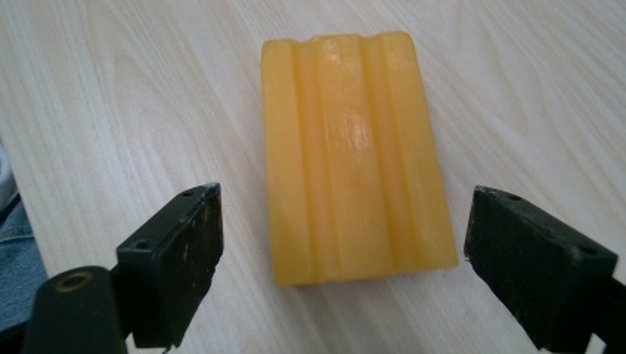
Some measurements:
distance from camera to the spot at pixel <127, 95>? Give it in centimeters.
17.2
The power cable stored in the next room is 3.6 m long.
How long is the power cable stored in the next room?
3.6 m
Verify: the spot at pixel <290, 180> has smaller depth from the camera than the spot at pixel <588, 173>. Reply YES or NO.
YES
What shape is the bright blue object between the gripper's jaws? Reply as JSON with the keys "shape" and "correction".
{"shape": "rectangular block with lengthwise grooves", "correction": "The object is yellow-orange, not bright blue."}
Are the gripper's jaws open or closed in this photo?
Open
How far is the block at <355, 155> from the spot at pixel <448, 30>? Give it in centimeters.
10.6
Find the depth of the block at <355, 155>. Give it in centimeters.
13.3
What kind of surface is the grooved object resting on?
It is resting on a pale surface with a wood-grain pattern.
